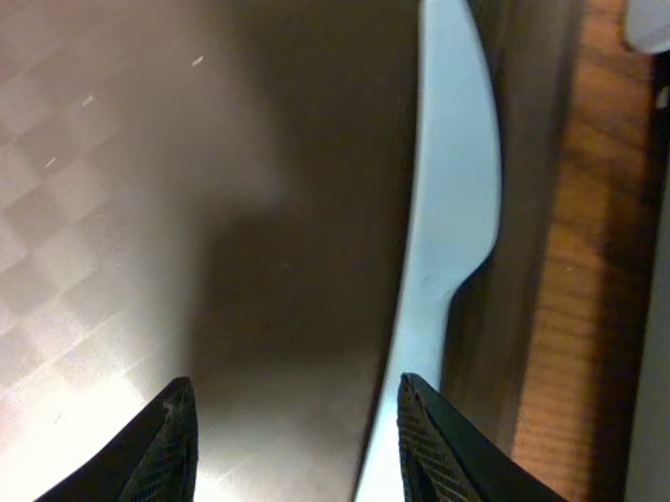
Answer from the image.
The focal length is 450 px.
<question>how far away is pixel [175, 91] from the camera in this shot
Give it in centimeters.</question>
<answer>11.3 centimeters</answer>
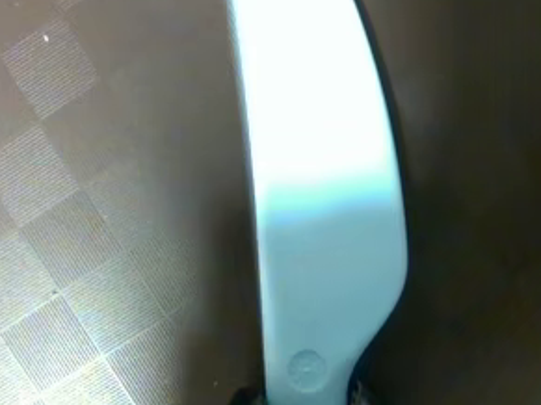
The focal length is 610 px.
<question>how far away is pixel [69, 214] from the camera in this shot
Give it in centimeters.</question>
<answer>10.0 centimeters</answer>
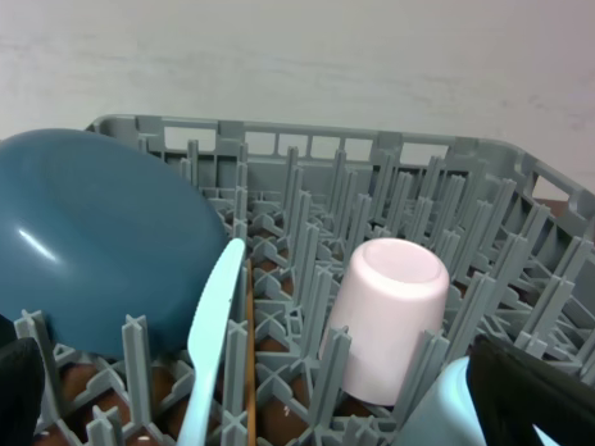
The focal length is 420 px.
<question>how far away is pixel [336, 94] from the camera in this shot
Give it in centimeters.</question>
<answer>55.7 centimeters</answer>
